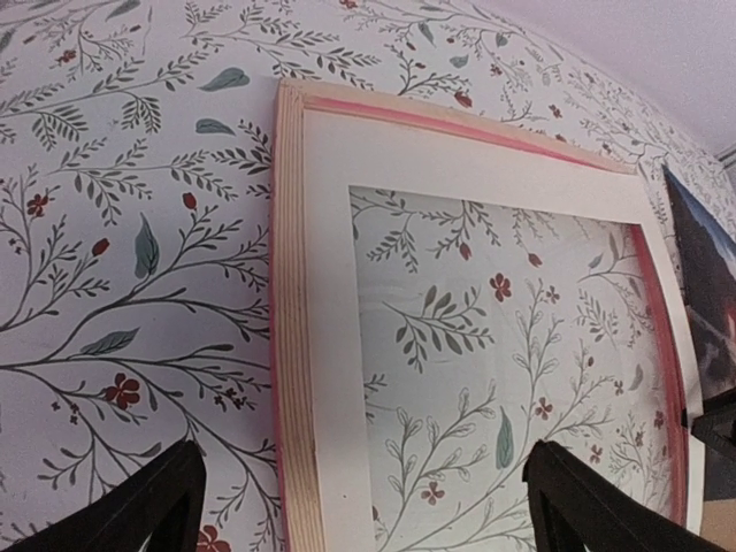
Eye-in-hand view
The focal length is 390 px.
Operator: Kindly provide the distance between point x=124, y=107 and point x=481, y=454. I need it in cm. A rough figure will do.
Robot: 28cm
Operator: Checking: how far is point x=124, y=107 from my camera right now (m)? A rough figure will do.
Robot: 0.18m
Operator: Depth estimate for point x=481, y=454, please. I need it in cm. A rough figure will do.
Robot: 19cm
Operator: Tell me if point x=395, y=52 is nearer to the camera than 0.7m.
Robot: Yes
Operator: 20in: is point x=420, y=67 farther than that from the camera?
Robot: No
